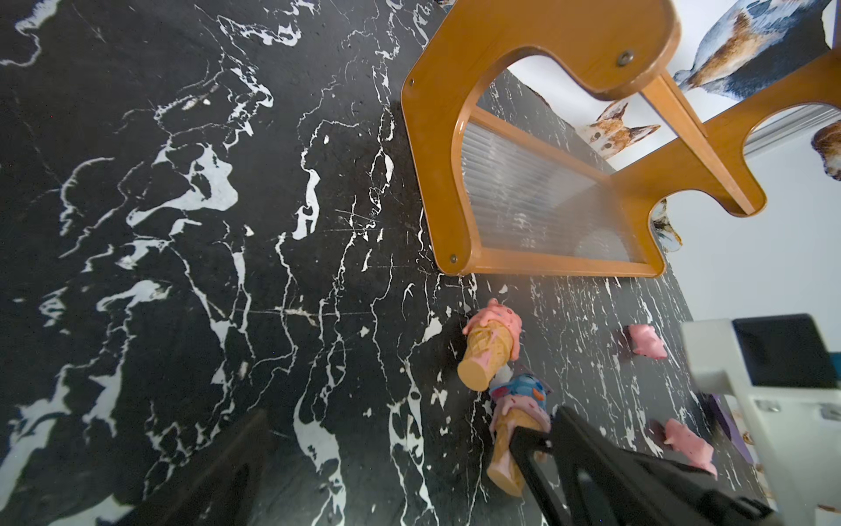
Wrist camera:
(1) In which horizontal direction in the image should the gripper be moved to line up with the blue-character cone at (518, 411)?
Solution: Right
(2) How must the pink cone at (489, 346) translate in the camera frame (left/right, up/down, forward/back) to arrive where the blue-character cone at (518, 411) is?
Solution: Right 2cm; down 4cm; forward 0cm
